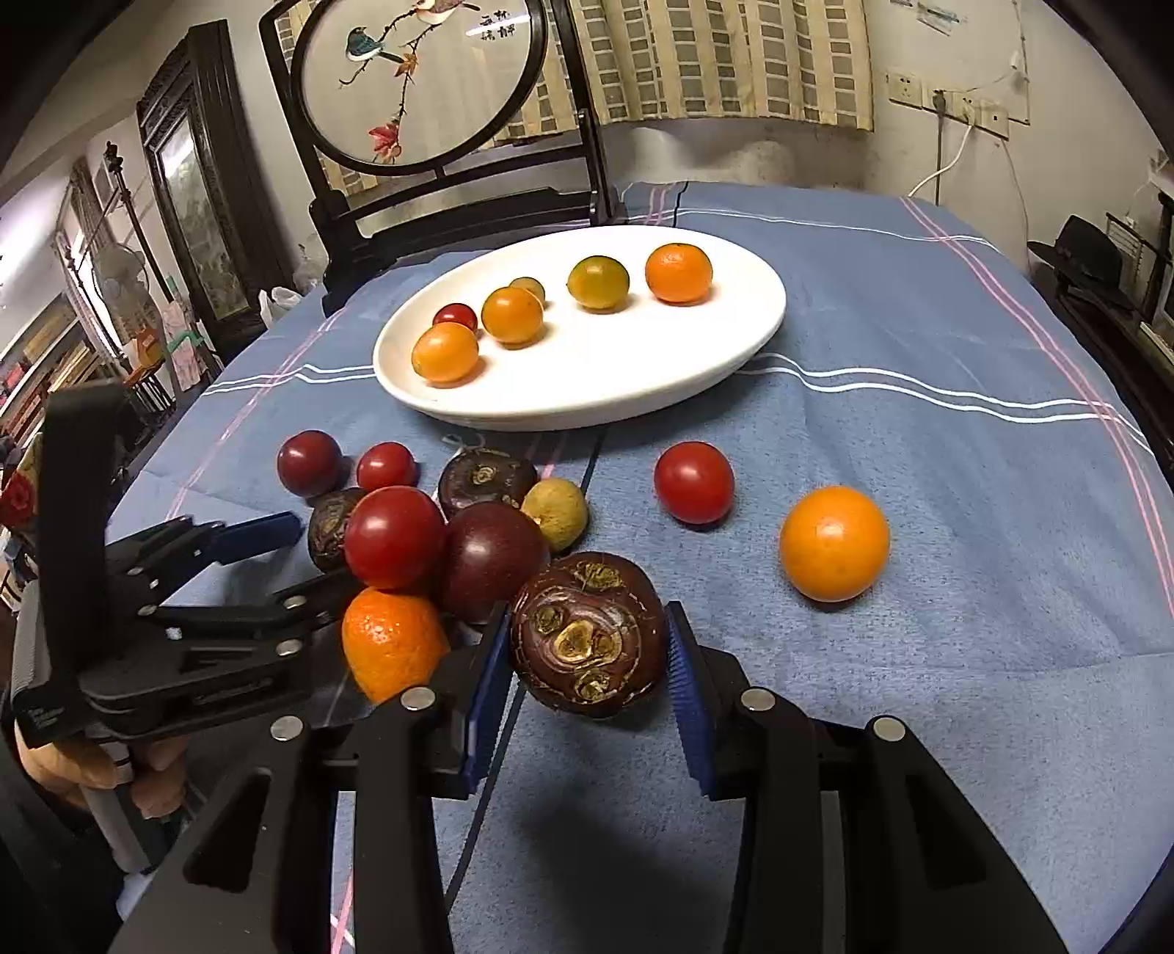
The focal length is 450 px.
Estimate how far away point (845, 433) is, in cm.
18.4
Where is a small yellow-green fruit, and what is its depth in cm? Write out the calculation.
Pixel: (555, 514)
Opposite edges: (537, 482), (580, 538)
Size in pixels = √((580 − 537)² + (538 − 482)²) = 71 px
True size ≈ 2.6 cm
Depth = focal length × true size ÷ size in pixels = 450 × 2.6 ÷ 71 = 16.5 cm
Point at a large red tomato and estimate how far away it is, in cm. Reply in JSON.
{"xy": [394, 537], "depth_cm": 11.9}
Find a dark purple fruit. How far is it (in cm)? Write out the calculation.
Pixel: (493, 561)
Opposite edges: (440, 600), (525, 515)
Size in pixels = √((525 − 440)² + (600 − 515)²) = 120 px
True size ≈ 3.9 cm
Depth = focal length × true size ÷ size in pixels = 450 × 3.9 ÷ 120 = 14.6 cm
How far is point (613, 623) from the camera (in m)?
0.104
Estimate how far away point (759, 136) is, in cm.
72.8
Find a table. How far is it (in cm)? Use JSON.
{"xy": [954, 660], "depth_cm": 10.8}
